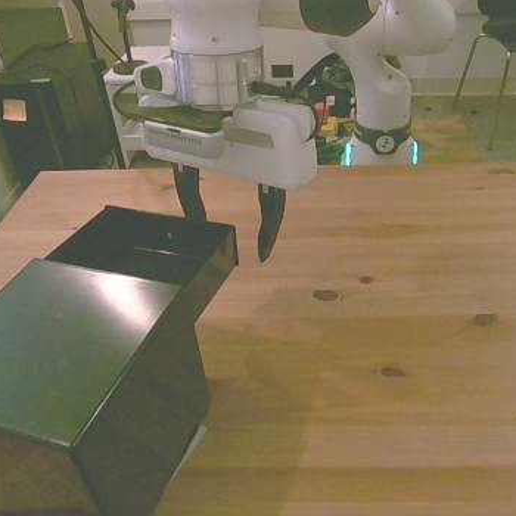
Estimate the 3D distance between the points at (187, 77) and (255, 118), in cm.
7.0
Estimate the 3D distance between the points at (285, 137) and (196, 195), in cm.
15.4
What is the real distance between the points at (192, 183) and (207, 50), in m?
0.164
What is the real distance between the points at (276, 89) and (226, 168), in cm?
9.9
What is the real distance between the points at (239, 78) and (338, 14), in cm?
10.8
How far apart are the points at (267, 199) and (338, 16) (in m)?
0.184
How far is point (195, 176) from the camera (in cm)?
61.8
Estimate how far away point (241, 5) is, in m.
0.492
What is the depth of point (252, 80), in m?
0.526
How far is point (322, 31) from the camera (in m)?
0.555
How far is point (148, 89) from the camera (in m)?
0.563
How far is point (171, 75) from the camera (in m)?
0.531
